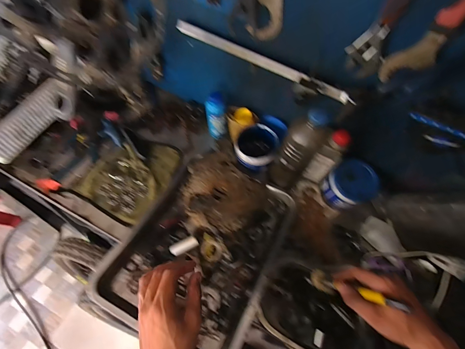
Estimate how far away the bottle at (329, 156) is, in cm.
61.0
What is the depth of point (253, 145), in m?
0.627
